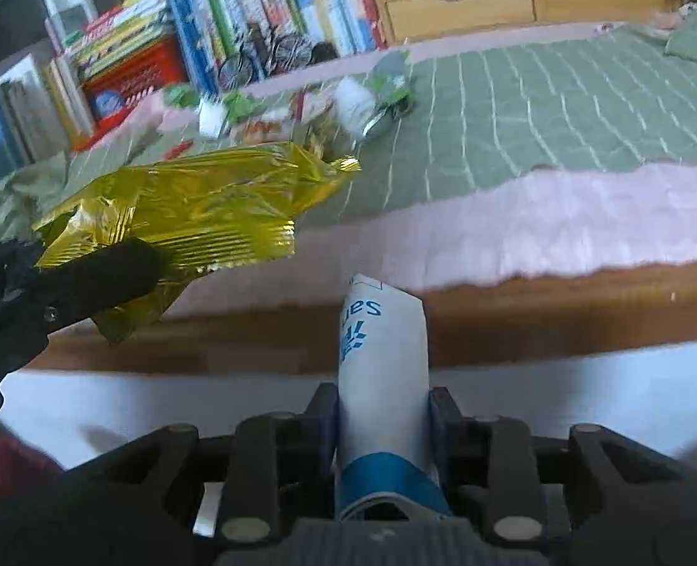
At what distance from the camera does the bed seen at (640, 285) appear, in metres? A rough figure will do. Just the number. 0.20
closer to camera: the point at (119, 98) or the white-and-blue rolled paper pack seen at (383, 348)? white-and-blue rolled paper pack seen at (383, 348)
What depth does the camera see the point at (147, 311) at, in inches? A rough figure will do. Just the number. 6
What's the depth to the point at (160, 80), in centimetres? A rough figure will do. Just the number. 74
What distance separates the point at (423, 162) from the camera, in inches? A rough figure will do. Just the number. 13
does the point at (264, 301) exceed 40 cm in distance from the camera Nope
